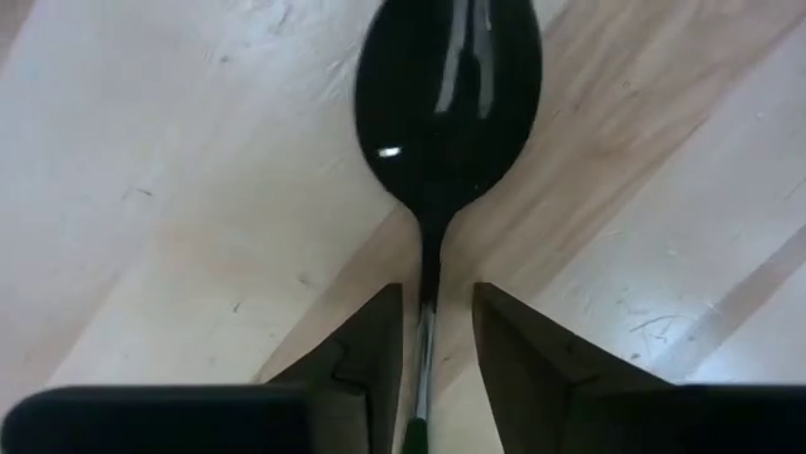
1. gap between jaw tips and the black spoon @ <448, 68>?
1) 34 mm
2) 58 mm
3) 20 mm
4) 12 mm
2
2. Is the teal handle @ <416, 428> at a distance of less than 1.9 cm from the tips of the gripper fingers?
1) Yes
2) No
2
